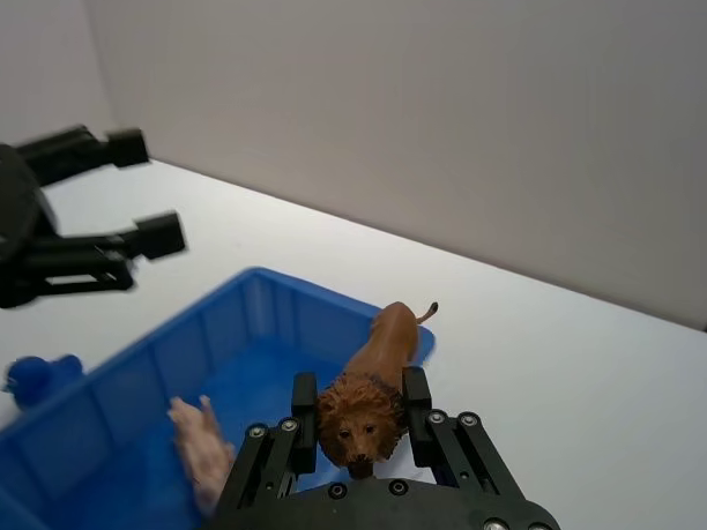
(1) Report the depth value at the point at <255, 361>. In centimeters, please.
Solution: 39.2
(2) Report the depth value at the point at <441, 357>. In centimeters, please.
Solution: 41.5
(3) Report the depth value at the point at <705, 198>. In centimeters, please.
Solution: 40.4
(4) Report the depth value at the point at <358, 91>. In centimeters, please.
Solution: 54.5
(5) Report the depth value at the point at <53, 344>. In centimeters, please.
Solution: 41.8
(6) Report the depth value at the point at <94, 493>. In centimeters, please.
Solution: 28.8
(7) Distance of the point at <61, 90> relative to the point at <441, 357> in centimeters?
Solution: 74.5
(8) Does the point at <61, 90> lie beyond 40cm of the camera?
Solution: yep
